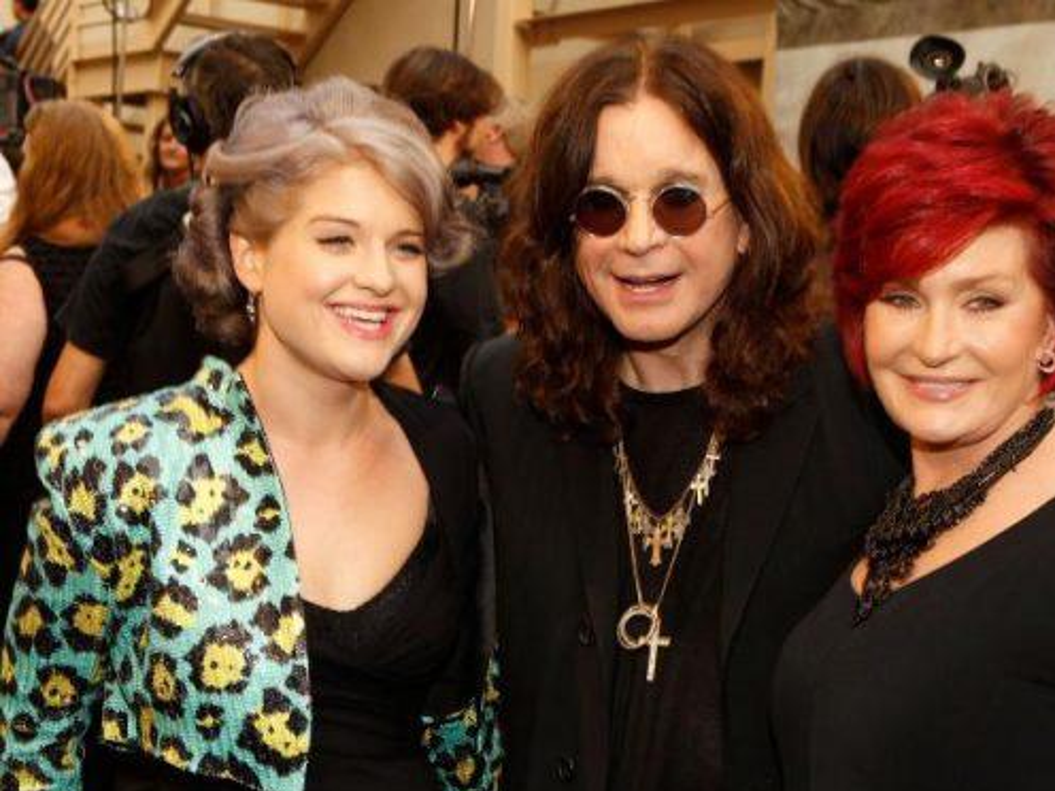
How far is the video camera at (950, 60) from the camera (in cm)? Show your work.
Edge pixels: (910, 67), (1007, 71)
Actual span ≈ 23.0 cm
Apparent span = √((1007 − 910)² + (71 − 67)²) = 97 px
Focal length ≈ 1460 px
Depth = focal length × actual span / apparent span = 1460 × 23.0 / 97 = 346.2 cm
